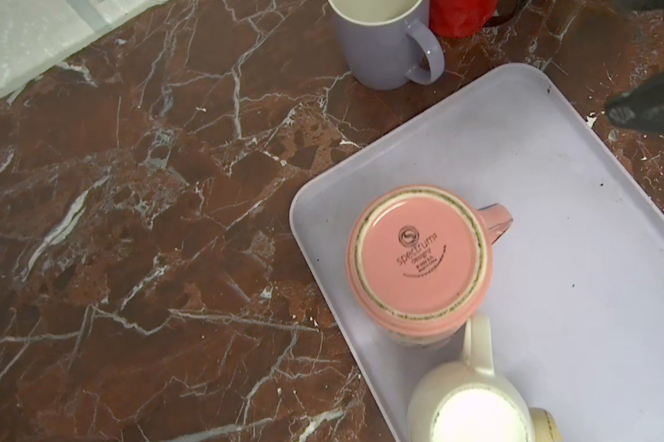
> For a two-finger grasp, how wide is the pink ghost-print mug located at (420, 255)?
83 millimetres
> Please compare the pink ghost-print mug located at (420, 255) and the handle located at (416, 30) and say which is nearer to the camera.
The pink ghost-print mug
> How much distance lies between the white mug located at (467, 412) and the pink ghost-print mug located at (420, 255), point to point?
84 millimetres
